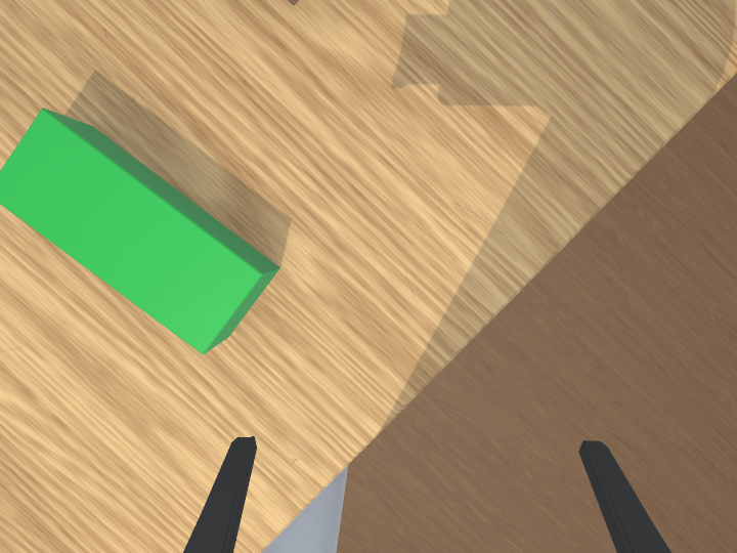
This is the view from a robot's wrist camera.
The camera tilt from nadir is 5 degrees.
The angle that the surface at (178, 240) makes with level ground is 0 degrees.
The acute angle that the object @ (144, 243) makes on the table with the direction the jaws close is 37 degrees.
